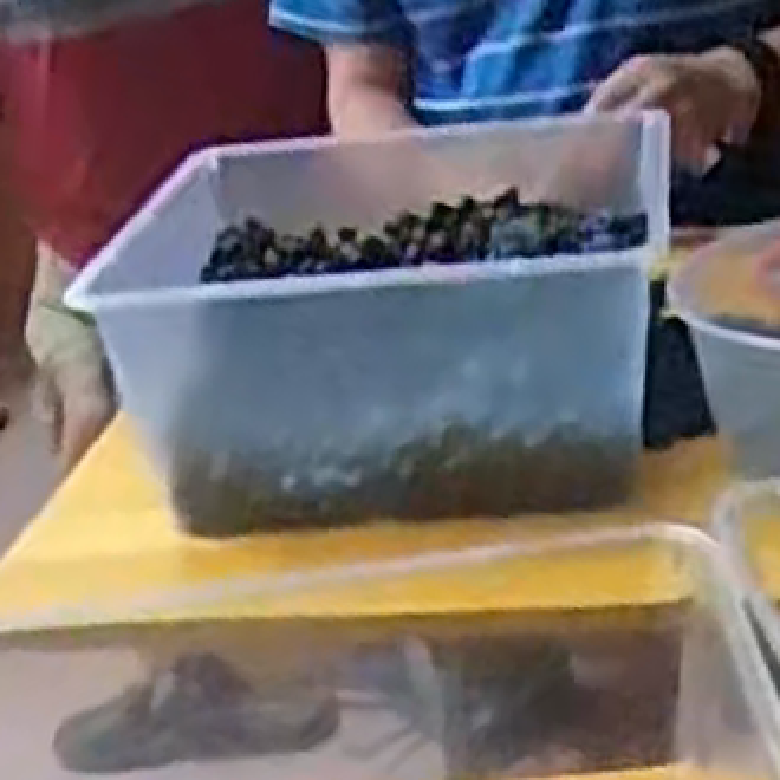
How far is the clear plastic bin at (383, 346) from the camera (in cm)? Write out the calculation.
Endpoints: (65, 293), (667, 247)
Actual size ≈ 34.6 cm
Size in pixels = √((667 - 65)² + (293 - 247)²) = 604 px
Focal length ≈ 1800 px
Distance = focal length × actual size / size in pixels = 1800 × 34.6 / 604 = 103.1 cm
